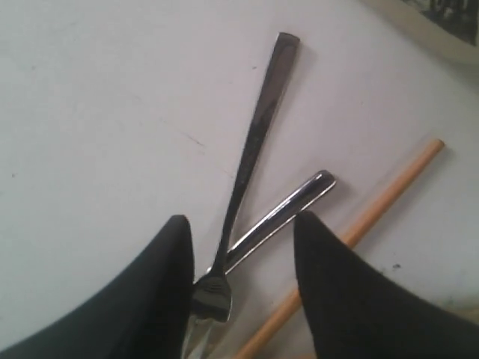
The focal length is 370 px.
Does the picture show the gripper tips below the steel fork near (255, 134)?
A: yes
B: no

A

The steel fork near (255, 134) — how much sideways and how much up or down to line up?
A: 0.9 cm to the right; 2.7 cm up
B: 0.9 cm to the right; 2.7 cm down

A

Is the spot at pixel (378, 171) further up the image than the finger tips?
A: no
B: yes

B

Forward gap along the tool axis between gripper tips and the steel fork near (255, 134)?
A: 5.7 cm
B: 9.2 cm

A

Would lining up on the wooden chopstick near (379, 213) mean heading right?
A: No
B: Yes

B

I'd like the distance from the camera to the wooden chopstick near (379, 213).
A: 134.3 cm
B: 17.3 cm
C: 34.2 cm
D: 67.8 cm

B

